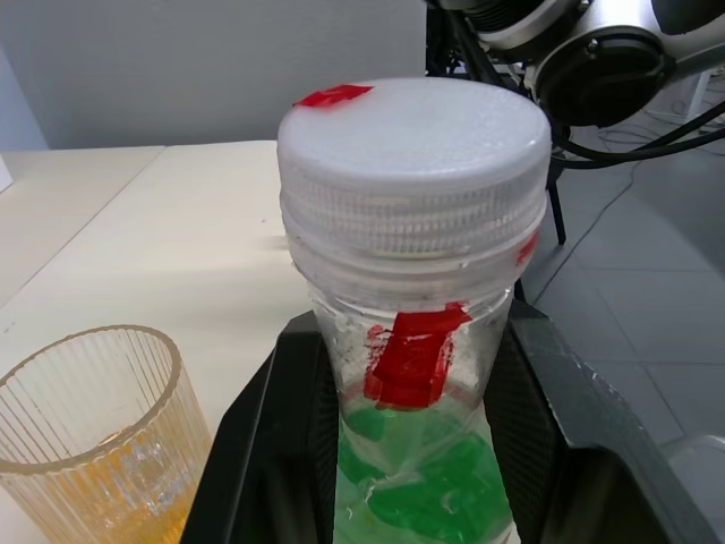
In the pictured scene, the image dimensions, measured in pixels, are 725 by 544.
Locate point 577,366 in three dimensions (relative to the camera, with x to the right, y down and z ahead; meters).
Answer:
(0.031, 0.014, 0.064)

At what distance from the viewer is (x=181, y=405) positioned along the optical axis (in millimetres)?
171

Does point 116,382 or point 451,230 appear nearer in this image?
point 451,230

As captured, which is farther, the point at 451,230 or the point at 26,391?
the point at 26,391

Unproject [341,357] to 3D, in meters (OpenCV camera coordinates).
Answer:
(-0.003, 0.013, 0.070)

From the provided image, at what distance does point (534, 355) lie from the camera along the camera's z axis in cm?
6.6

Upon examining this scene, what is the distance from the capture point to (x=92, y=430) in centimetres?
19.6

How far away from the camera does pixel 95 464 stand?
0.145 meters

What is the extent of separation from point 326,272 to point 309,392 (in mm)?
18

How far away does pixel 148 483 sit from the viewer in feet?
0.529

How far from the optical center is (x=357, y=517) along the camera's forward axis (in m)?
0.094

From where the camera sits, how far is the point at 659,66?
0.748 feet

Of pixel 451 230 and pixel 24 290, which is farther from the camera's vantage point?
pixel 24 290

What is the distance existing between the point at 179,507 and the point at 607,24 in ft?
0.977

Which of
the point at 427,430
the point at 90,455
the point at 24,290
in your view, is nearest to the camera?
the point at 427,430

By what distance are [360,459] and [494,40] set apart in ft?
0.767

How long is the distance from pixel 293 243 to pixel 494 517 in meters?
0.073

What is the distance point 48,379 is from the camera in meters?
0.180

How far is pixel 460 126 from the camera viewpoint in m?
0.061

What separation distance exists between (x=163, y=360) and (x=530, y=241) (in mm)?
181

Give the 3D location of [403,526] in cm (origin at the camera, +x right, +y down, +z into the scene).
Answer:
(0.9, 5.3, 9.2)

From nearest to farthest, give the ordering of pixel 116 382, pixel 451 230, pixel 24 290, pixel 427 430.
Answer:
pixel 451 230
pixel 427 430
pixel 116 382
pixel 24 290
